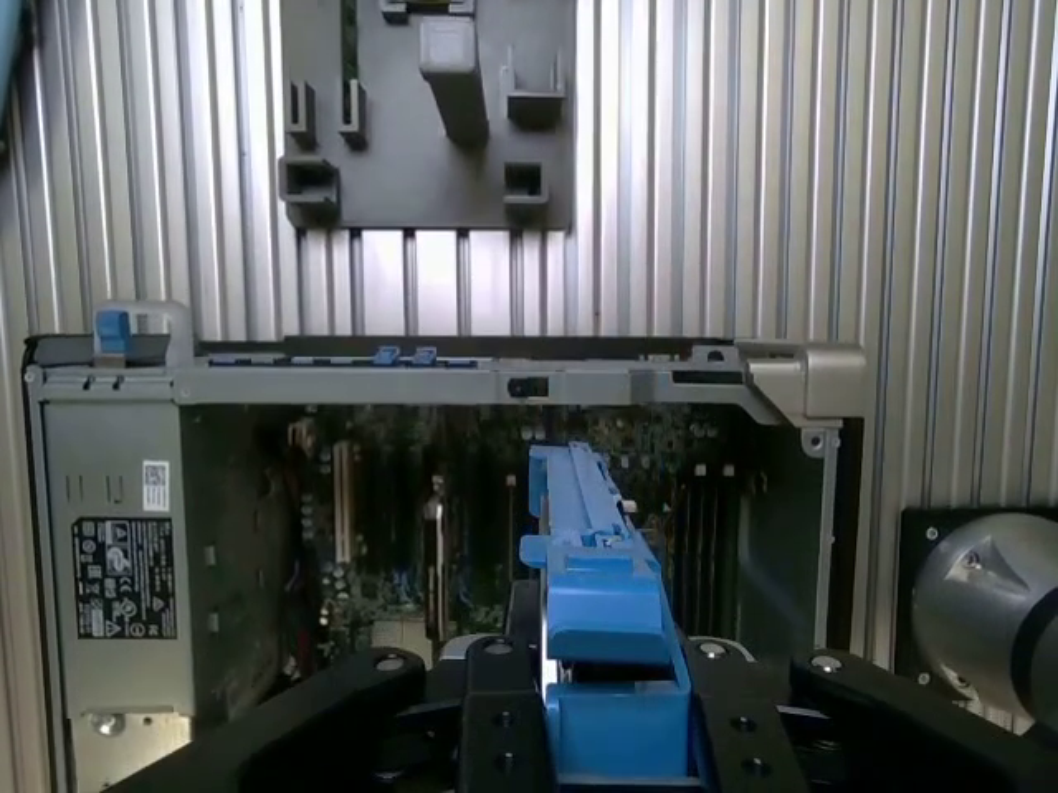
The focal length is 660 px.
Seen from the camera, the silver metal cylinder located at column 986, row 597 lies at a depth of 46.3 cm.
